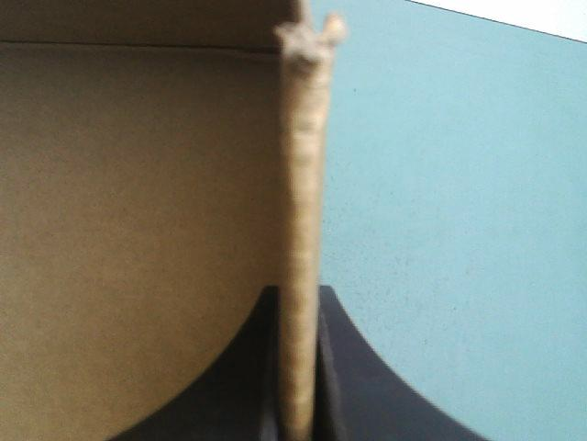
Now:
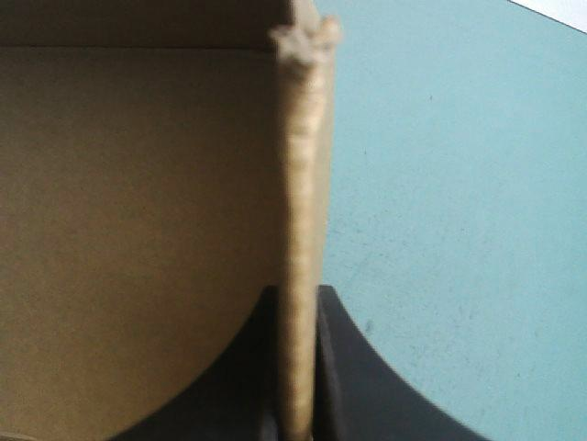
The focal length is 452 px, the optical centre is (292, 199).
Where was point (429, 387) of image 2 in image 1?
[368, 320]
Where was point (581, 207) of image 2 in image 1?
[486, 155]
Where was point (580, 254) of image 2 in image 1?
[489, 194]
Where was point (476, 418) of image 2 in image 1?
[412, 342]
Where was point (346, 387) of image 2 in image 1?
on the gripper
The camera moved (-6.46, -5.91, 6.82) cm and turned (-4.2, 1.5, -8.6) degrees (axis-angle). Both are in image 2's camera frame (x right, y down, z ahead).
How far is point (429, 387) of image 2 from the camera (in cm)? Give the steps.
Match in image 1: (368, 320)
Lens distortion: small
Corrected for the turn = (368, 320) rotated by (4.2, -1.5, 8.6) degrees = (339, 294)
Parallax in y = 294 - 387 = -93 px
Pixels from centre = 294 - 199 = 95 px
Depth = (focal length * move down - pixels from centre * move ahead) / parallax = (452 * (-5.91) - 95 * 6.82) / (-93) = (-2671.32 - 647.9) / (-93) = -3319.22 / (-93) = 35.7 cm
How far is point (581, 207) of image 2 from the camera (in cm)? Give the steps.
Match in image 1: (486, 155)
Lens distortion: small
Corrected for the turn = (486, 155) rotated by (4.2, -1.5, 8.6) degrees = (480, 151)
Parallax in x = 480 - 581 = -101 px
Pixels from centre = 480 - 292 = 188 px
Depth = (focal length * move right - pixels from centre * move ahead) / parallax = (452 * (-6.46) - 188 * 6.82) / (-101) = (-2919.92 - 1282.16) / (-101) = -4202.08 / (-101) = 41.6 cm
